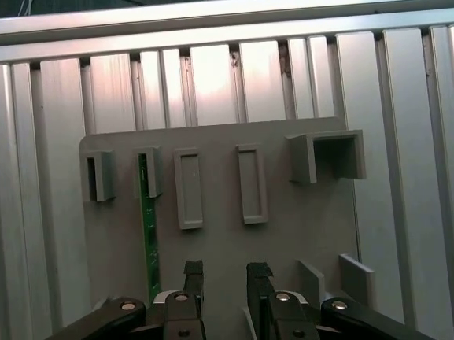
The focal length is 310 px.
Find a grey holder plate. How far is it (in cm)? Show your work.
Pixel: (248, 214)
Opposite edges: (87, 242), (355, 222)
Size in pixels = √((355 − 87)² + (242 − 222)²) = 269 px
Real size ≈ 20.7 cm
Depth = focal length × real size / size in pixels = 310 × 20.7 / 269 = 23.9 cm
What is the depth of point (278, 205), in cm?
23.9
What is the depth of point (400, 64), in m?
0.252
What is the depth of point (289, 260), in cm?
23.8
